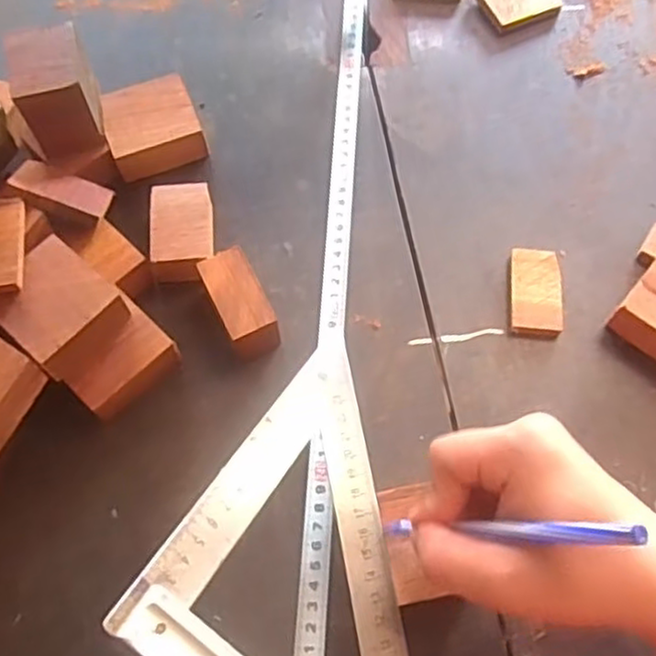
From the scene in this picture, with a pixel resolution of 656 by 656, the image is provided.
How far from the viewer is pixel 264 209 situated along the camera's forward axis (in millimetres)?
472

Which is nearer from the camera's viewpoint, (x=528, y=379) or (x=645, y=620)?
(x=645, y=620)

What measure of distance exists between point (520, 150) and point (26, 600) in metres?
0.409

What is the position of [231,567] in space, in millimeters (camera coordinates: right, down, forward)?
(-52, 128, 382)

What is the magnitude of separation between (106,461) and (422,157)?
0.285 metres

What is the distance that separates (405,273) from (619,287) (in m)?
0.135

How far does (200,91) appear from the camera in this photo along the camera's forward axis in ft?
1.686

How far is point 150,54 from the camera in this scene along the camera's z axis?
1.735 feet

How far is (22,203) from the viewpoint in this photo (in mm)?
398

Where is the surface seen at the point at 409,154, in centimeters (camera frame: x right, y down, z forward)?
(5.7, -12.1, 48.8)

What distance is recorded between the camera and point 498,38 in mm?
528

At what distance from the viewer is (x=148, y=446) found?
409 millimetres

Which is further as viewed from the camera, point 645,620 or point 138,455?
point 138,455

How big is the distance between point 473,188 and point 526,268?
0.070 m

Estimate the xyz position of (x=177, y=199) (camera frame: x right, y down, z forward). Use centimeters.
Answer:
(-9.4, -8.1, 44.1)

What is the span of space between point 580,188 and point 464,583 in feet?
0.959

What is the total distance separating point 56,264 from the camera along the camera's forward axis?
1.280 ft

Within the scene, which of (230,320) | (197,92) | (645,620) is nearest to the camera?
(645,620)

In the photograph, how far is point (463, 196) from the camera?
47.0cm

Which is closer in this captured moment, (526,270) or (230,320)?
(230,320)

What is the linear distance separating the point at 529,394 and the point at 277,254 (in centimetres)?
17.9

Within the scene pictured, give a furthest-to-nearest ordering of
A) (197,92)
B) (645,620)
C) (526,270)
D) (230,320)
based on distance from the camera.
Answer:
(197,92) > (526,270) > (230,320) > (645,620)

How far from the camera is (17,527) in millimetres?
392
